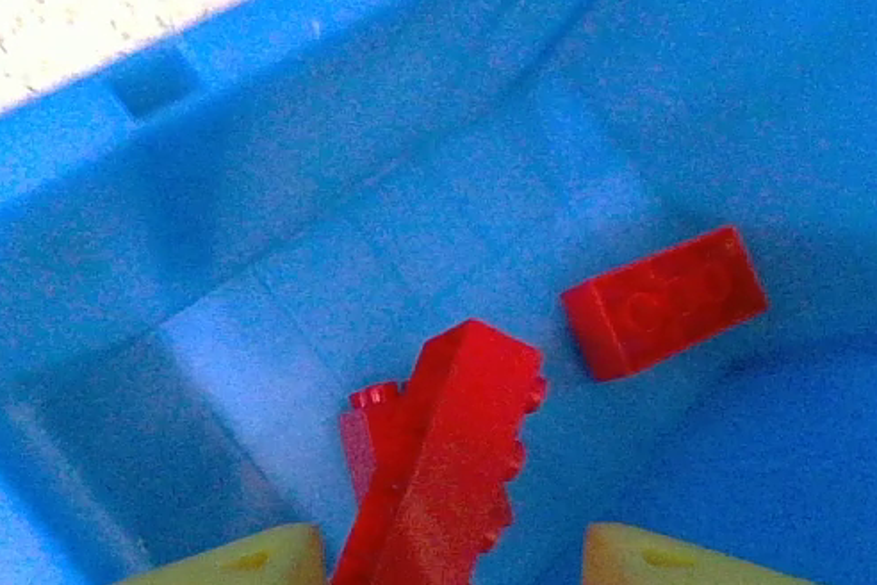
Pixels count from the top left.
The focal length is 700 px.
To put the blue tray at pixel (x=141, y=282) where the red lego at pixel (x=644, y=311) is, should it go right or left in the photo? right
hey, quick one: if someone slid the blue tray at pixel (x=141, y=282) over to the red lego at pixel (x=644, y=311), would it be getting closer to the camera or farther from it? farther
